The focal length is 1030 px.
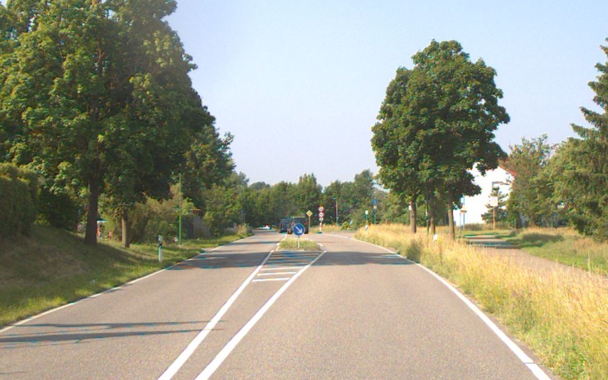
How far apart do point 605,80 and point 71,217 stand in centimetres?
3686

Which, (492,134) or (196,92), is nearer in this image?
(196,92)

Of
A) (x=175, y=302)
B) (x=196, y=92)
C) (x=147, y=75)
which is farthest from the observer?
(x=196, y=92)

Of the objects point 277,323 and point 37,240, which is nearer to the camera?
point 277,323

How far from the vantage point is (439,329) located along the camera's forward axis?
14663 millimetres

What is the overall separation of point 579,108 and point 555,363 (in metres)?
55.0

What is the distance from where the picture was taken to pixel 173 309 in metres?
18.1

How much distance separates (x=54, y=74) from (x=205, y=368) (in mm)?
30238

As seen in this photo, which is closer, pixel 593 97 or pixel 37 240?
pixel 37 240

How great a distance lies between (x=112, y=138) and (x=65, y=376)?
24724mm

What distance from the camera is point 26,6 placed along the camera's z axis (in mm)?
35187

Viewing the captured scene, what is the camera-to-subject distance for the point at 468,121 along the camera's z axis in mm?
50528

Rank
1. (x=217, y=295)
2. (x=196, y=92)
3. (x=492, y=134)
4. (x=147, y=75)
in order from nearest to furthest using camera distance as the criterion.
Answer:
(x=217, y=295), (x=147, y=75), (x=196, y=92), (x=492, y=134)

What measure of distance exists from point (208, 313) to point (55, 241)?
59.0ft

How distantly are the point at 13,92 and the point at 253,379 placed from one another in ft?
96.5

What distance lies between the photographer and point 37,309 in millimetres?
18235

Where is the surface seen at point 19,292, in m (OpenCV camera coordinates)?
(-5.92, 2.04, 21.66)

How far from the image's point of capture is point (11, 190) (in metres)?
29.5

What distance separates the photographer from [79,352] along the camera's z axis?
12334 millimetres

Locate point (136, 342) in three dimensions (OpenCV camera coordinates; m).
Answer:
(-2.14, 1.86, 13.24)

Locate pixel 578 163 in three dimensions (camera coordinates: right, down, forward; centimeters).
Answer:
(1773, -164, 6580)

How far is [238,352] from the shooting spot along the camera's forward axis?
468 inches

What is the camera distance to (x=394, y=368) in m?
10.8
